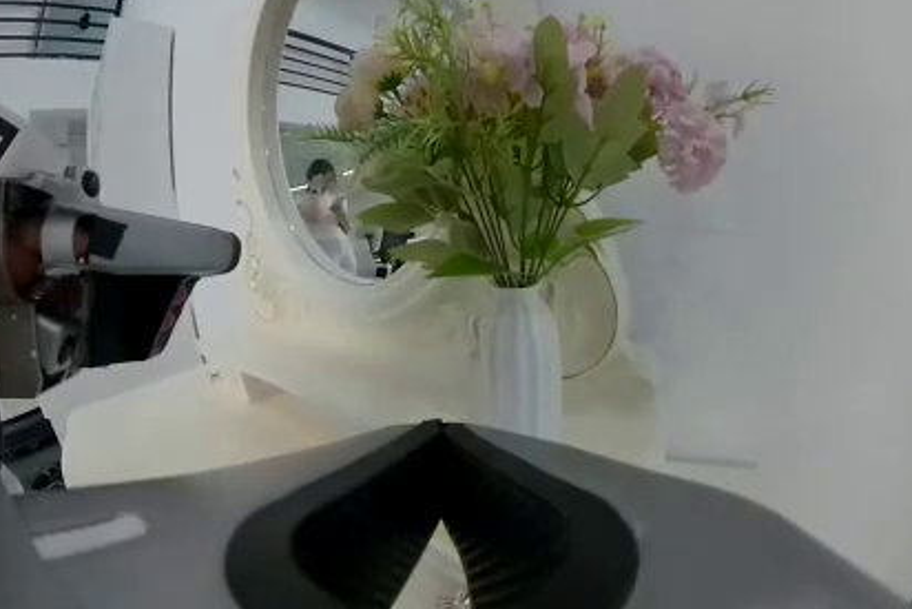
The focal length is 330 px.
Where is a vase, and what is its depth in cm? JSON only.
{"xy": [519, 333], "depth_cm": 22.7}
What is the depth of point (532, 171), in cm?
18.8
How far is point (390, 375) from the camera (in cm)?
40.2
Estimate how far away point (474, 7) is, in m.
0.267
